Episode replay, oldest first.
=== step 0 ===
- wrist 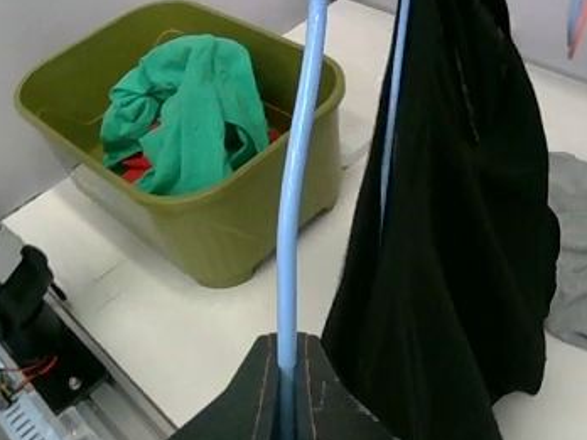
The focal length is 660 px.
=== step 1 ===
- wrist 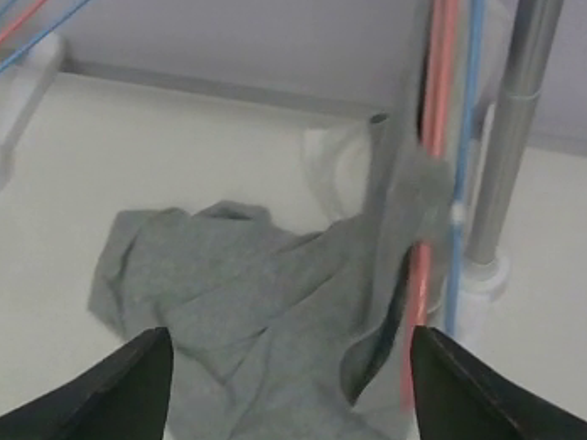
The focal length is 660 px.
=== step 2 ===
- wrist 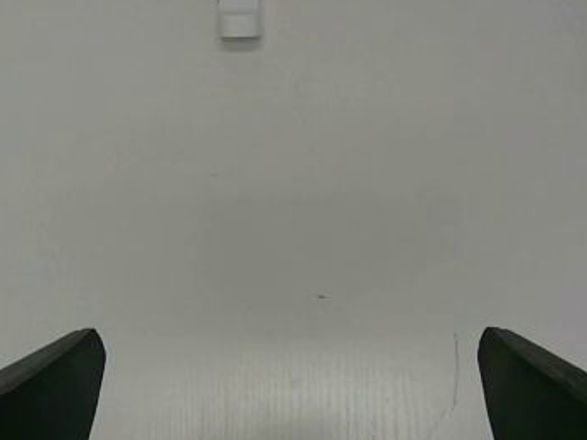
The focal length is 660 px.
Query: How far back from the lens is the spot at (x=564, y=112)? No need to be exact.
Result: 474 mm
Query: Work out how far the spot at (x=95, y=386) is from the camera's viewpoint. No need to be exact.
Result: 145 mm
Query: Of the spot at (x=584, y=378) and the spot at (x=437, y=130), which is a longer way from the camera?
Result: the spot at (x=437, y=130)
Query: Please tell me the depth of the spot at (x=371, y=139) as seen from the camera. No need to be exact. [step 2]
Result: 465 mm
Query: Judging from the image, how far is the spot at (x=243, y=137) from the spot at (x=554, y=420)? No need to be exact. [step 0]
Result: 419 mm
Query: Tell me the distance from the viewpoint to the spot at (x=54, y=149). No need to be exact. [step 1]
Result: 714 mm
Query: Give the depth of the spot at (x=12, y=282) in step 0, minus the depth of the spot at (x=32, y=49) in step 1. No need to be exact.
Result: -135 mm
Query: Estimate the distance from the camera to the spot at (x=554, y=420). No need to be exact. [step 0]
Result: 587 mm
